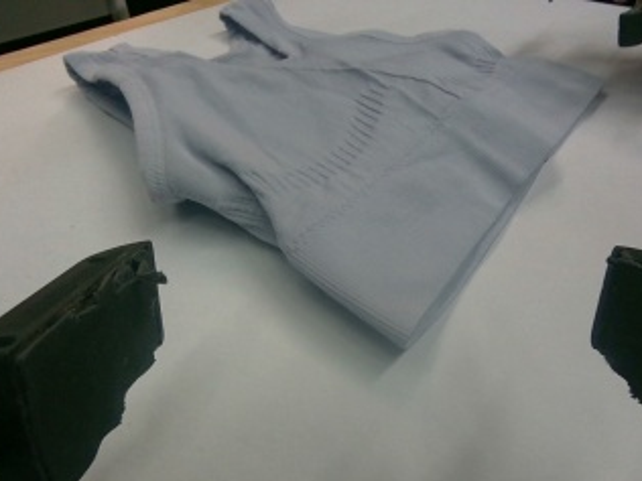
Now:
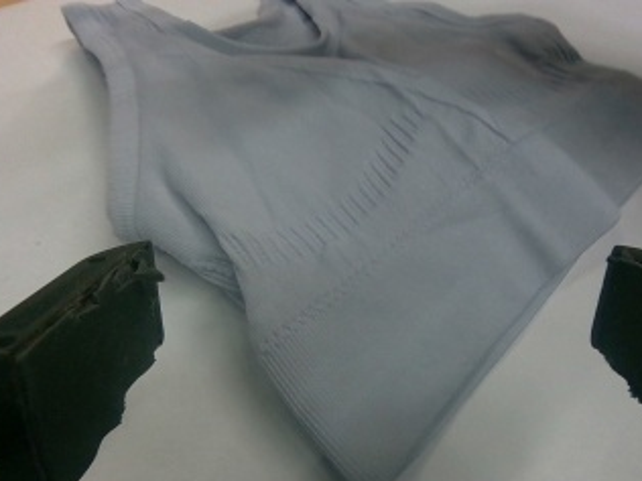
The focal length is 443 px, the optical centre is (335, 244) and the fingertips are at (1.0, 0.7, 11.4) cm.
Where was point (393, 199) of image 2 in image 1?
[375, 146]
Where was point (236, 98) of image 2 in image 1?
[233, 90]
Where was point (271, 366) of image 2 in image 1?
[301, 259]
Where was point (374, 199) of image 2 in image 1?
[360, 147]
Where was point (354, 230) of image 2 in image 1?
[348, 168]
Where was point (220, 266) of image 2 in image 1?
[243, 205]
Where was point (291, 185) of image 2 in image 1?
[291, 143]
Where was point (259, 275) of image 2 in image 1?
[279, 197]
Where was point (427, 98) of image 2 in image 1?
[387, 74]
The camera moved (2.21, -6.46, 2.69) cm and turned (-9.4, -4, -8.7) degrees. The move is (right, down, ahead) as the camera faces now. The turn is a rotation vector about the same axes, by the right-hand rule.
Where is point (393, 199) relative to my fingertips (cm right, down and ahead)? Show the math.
Same point in image 1: (375, 146)
Lens distortion: small
Corrected for the turn = (375, 146) rotated by (9.4, 4, 8.7) degrees = (430, 75)
Parallax in y = 75 - 199 = -124 px
Pixels from centre = 75 - 244 = -169 px
Depth = (focal length × move down - pixels from centre × move ahead) / parallax = (443 × (-6.46) - (-169) × 2.69) / (-124) = (-2861.78 - (-454.61)) / (-124) = -2407.17 / (-124) = 19.4 cm
Right of the camera = (x - centre x) × depth / focal length = (393 - 335) × 19.4 / 443 = 2.5 cm
Down from the camera = (y - centre y) × depth / focal length = (199 - 244) × 19.4 / 443 = -2.0 cm
Offset = (right, down, depth) - fingertips = (2.5, -2.0, 19.4) - (1.0, 0.7, 11.4) = (1.5, -2.7, 8.0) cm
Between the fingers? no
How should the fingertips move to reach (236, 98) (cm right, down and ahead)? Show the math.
Same point in image 1: (233, 90)
Lens distortion: small
Corrected for the turn = (233, 90) rotated by (9.4, 4, 8.7) degrees = (290, -7)
Parallax in y = -7 - 98 = -105 px
Pixels from centre = -7 - 244 = -251 px
Depth = (focal length × move down - pixels from centre × move ahead) / parallax = (443 × (-6.46) - (-251) × 2.69) / (-105) = (-2861.78 - (-675.19)) / (-105) = -2186.59 / (-105) = 20.8 cm
Right of the camera = (x - centre x) × depth / focal length = (236 - 335) × 20.8 / 443 = -4.6 cm
Down from the camera = (y - centre y) × depth / focal length = (98 - 244) × 20.8 / 443 = -6.9 cm
Offset = (right, down, depth) - fingertips = (-4.6, -6.9, 20.8) - (1.0, 0.7, 11.4) = (-5.6, -7.6, 9.4) cm
Between the fingers? no
